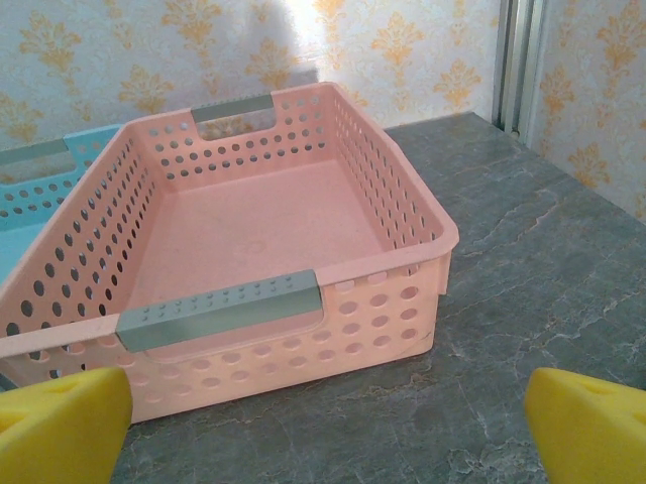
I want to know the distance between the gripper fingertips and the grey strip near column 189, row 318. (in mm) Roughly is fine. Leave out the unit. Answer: 79
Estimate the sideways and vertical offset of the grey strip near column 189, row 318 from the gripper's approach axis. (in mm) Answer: left by 53, down by 21
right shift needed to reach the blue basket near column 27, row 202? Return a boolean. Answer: False
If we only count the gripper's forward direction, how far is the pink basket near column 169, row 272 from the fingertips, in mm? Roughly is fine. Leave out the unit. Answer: 198
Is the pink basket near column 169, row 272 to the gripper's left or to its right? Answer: left
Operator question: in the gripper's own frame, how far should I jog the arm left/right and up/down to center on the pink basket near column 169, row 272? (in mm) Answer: left by 125, down by 87
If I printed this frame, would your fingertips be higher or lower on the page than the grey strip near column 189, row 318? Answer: Lower
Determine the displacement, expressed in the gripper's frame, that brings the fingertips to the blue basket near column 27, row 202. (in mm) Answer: left by 309, down by 70, forward by 310
